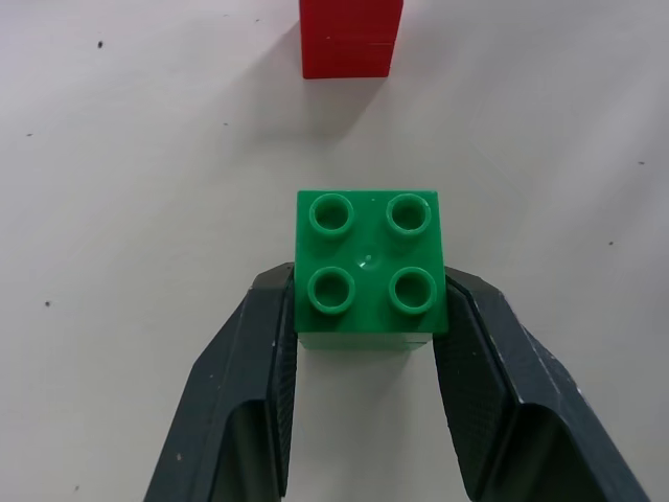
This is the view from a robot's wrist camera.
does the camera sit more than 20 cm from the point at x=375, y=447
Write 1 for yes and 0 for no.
0
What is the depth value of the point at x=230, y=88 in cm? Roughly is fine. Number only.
15
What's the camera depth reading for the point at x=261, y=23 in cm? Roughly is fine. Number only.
16
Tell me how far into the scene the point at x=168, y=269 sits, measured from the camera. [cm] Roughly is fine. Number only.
13
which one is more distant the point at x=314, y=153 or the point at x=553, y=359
point at x=314, y=153
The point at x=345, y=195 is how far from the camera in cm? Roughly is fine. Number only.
9
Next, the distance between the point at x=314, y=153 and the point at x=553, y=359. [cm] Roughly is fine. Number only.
10
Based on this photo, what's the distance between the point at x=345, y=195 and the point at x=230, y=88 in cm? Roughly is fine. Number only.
9
